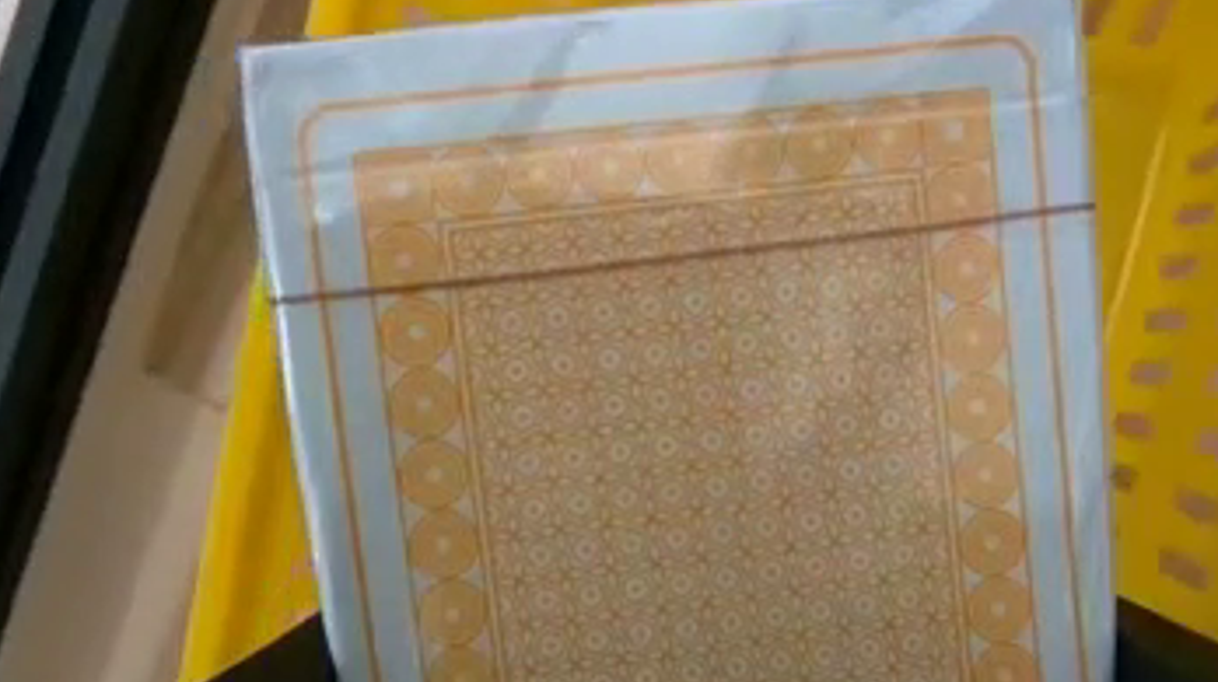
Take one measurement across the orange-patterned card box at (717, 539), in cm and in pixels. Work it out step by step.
Real size ≈ 6.1 cm
Endpoints: (320, 573), (1105, 507)
Size in the image = √((1105 - 320)² + (573 - 507)²) = 788 px
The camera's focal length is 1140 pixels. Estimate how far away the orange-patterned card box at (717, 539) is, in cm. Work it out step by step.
Depth = focal length × real size / size in the image = 1140 × 6.1 / 788 = 8.8 cm
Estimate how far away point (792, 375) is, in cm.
8.7
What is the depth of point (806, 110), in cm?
8.5
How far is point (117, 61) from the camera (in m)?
0.179
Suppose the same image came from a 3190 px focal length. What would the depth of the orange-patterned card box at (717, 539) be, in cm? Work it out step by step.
Depth = focal length × real size / size in the image = 3190 × 6.1 / 788 = 24.7 cm
